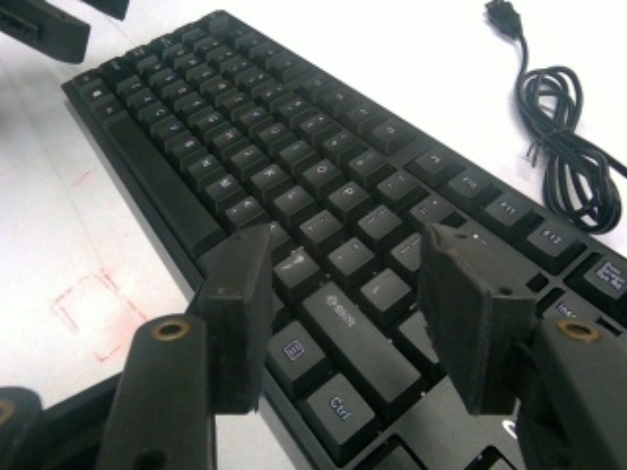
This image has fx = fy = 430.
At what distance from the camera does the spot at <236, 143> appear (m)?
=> 0.21
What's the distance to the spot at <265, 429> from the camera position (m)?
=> 0.15
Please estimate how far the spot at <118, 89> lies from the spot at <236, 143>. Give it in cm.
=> 10
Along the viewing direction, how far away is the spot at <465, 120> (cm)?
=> 24
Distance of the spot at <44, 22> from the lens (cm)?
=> 19
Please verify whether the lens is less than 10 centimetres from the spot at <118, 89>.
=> No
